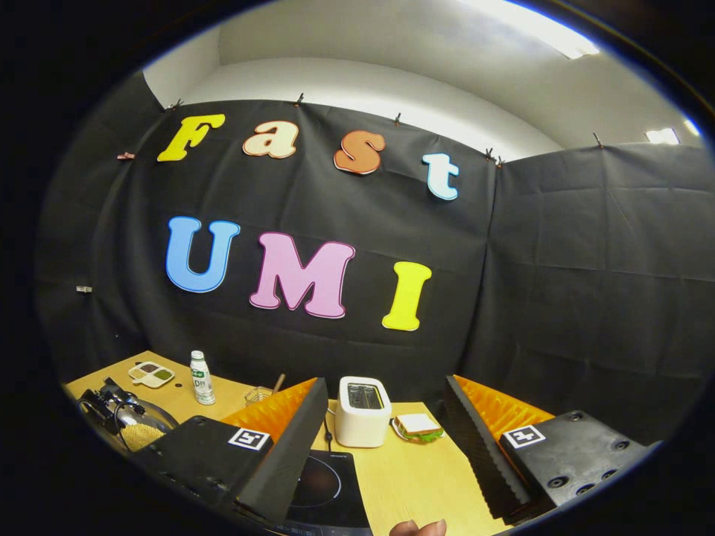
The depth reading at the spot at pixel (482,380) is 33.1 inches.
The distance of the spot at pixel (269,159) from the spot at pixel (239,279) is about 23.1 inches.
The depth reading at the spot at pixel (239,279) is 33.4 inches.
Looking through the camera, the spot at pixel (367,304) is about 36.5 inches away.
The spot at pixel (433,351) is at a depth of 37.8 inches.
